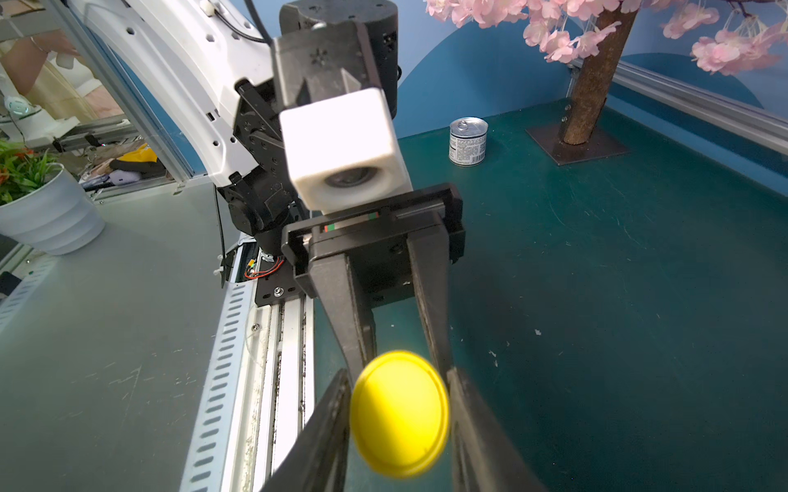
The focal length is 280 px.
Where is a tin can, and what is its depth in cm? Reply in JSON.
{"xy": [469, 128], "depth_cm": 55.0}
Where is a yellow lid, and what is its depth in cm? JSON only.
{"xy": [398, 400], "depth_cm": 8.9}
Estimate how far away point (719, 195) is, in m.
0.436
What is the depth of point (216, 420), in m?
0.304
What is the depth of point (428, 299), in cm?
13.5
